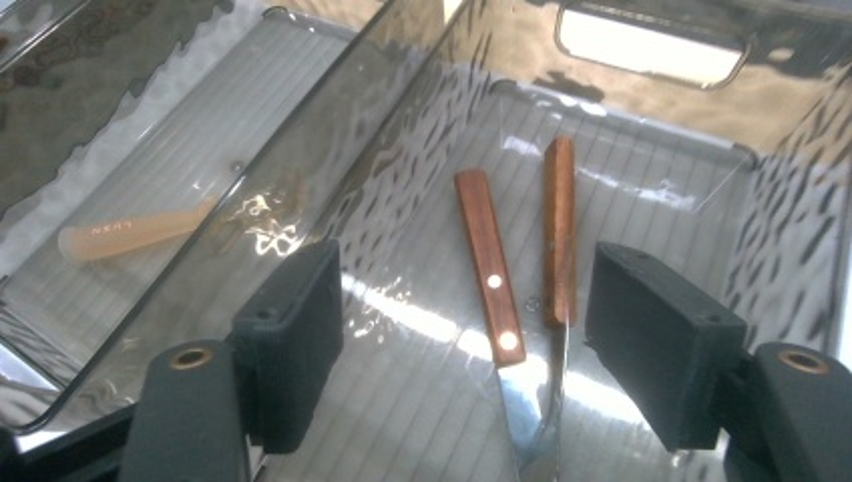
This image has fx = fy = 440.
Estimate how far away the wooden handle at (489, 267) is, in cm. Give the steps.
True span ≈ 9.4 cm
Opposite edges: (469, 172), (511, 364)
Span in the image = √((511 − 469)² + (364 − 172)²) = 197 px
Distance = focal length × true span ÷ span in the image = 440 × 9.4 ÷ 197 = 21.0 cm
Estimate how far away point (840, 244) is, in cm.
12.6
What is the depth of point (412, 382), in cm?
19.4
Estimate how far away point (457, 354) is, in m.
0.197
